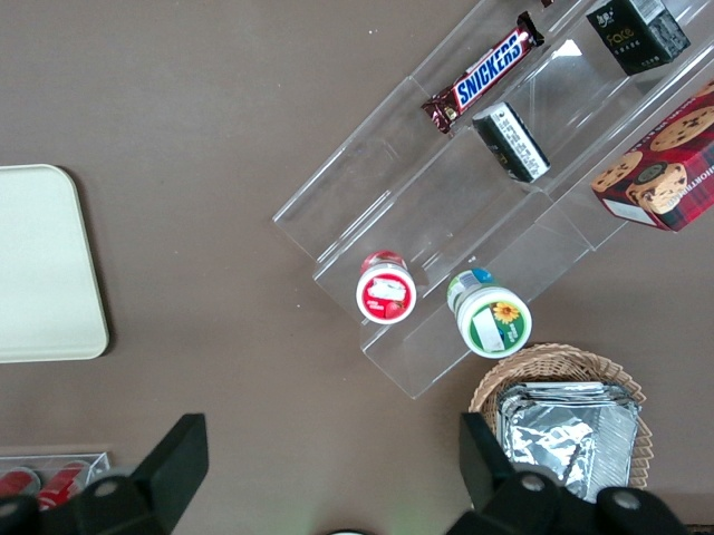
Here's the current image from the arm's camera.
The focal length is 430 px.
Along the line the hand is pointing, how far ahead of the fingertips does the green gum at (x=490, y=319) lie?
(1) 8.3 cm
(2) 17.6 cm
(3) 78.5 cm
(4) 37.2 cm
(2) 17.6 cm
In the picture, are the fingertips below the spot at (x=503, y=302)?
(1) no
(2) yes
(2) yes
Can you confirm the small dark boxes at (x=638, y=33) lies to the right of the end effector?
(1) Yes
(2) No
(1) Yes
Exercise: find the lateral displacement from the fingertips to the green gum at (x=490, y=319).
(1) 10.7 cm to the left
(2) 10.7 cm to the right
(2) 10.7 cm to the right
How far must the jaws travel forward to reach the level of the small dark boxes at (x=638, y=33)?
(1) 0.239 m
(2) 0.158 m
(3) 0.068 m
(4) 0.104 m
(1) 0.239 m
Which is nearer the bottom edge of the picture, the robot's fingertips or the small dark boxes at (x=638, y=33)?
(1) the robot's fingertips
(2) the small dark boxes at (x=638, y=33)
(1) the robot's fingertips
